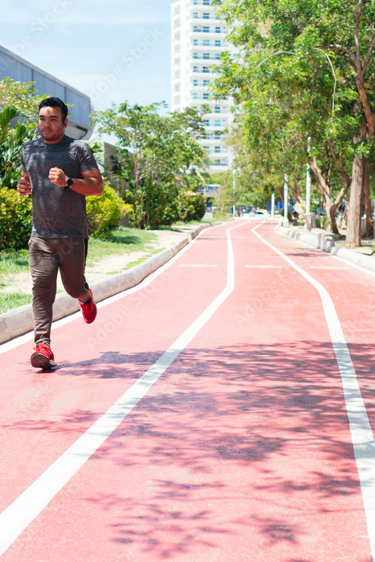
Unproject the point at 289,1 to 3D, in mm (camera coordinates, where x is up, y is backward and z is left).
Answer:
(8552, -24733, -3131)

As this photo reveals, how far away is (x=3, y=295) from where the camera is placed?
454 inches

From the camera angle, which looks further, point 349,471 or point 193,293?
point 193,293

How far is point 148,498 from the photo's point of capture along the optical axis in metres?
4.09

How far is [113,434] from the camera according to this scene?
206 inches

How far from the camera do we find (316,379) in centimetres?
704

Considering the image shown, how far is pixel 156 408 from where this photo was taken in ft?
19.4

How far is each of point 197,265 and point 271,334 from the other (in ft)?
41.4

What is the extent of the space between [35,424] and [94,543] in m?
2.09

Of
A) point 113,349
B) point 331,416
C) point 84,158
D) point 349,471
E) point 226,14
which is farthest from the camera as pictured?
point 226,14

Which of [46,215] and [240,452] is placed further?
[46,215]

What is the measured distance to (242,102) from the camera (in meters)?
32.1

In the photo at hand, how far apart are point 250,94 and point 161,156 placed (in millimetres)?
9931

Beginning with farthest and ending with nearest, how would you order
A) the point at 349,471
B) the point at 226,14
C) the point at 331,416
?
the point at 226,14 > the point at 331,416 > the point at 349,471

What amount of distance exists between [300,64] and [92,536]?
22.3 meters

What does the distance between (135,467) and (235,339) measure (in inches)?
188

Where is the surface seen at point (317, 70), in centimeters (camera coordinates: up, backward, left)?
(666, -2546, -412)

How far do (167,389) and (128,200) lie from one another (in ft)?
112

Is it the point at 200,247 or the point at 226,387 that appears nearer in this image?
the point at 226,387

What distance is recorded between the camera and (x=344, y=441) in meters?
5.11

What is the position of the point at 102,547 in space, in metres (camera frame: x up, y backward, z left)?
(-1.18, -3.48, 0.37)

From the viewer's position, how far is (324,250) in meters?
30.9

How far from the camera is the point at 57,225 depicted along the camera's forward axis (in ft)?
23.5
